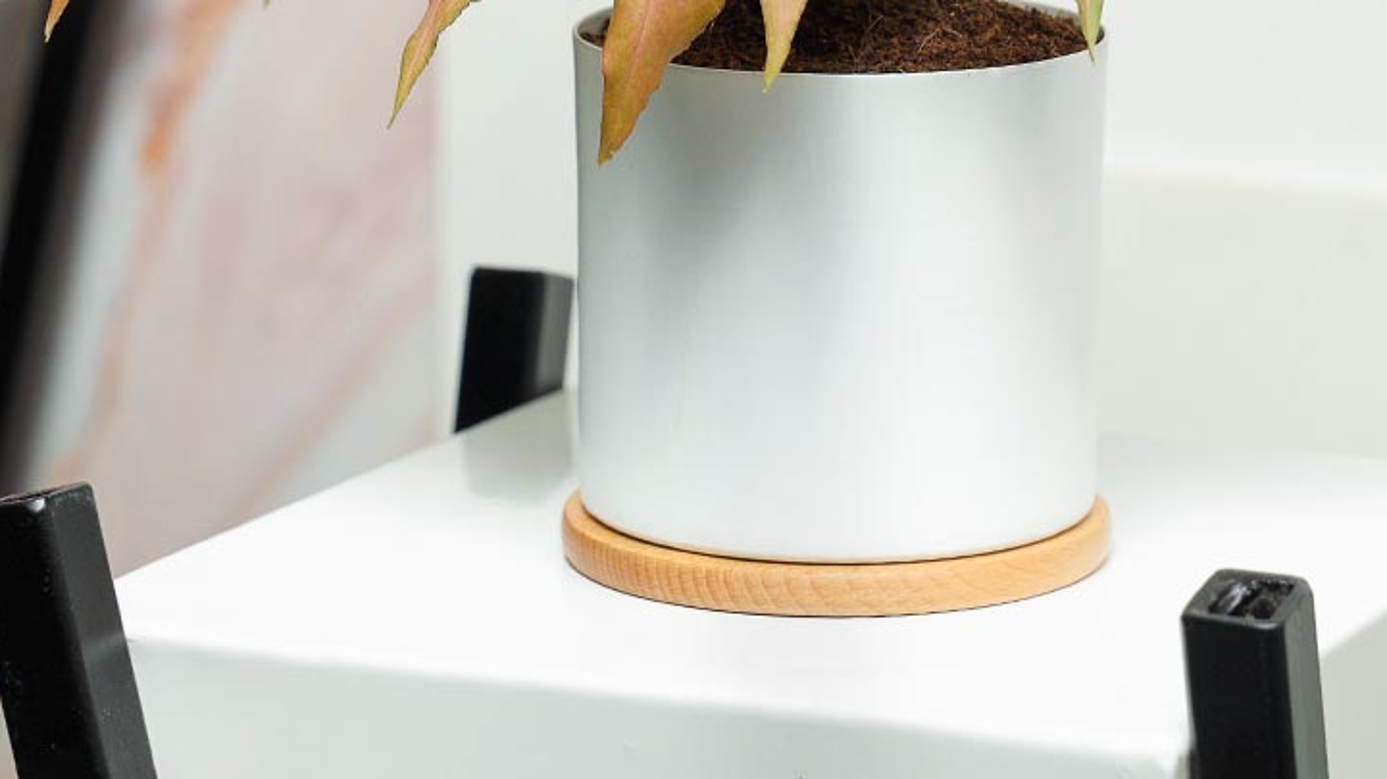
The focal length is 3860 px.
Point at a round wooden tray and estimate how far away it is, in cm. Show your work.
Position in the image: (832, 583)
Opposite edges: (570, 562), (1089, 574)
Apparent size = sqrt((1089 - 570)**2 + (574 - 562)**2) = 519 px
Physical size ~ 12.4 cm
Distance = focal length * physical size / apparent size = 3860 * 12.4 / 519 = 92.2 cm
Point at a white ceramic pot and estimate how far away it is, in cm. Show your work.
Position in the image: (841, 310)
Opposite edges: (583, 368), (1099, 252)
Apparent size = sqrt((1099 - 583)**2 + (368 - 252)**2) = 529 px
Physical size ~ 12.5 cm
Distance = focal length * physical size / apparent size = 3860 * 12.5 / 529 = 91.2 cm
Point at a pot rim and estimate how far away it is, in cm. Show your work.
Position in the image: (860, 75)
Opposite edges: (570, 43), (1101, 54)
Apparent size = sqrt((1101 - 570)**2 + (54 - 43)**2) = 531 px
Physical size ~ 13.4 cm
Distance = focal length * physical size / apparent size = 3860 * 13.4 / 531 = 97.4 cm
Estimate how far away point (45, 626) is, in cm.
86.3
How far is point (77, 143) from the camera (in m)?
1.412
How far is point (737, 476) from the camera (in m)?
0.916
